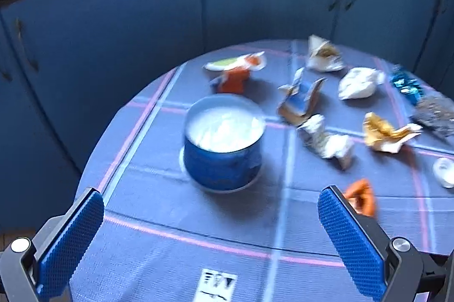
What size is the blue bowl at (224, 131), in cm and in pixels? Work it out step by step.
Physical size ≈ 9.2 cm
Edge pixels: (219, 191), (227, 93)
Size in pixels = sqrt((227 - 219)^2 + (191 - 93)^2) = 98 px
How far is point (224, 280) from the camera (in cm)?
17.6
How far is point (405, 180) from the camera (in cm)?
22.6
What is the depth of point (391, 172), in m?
0.236
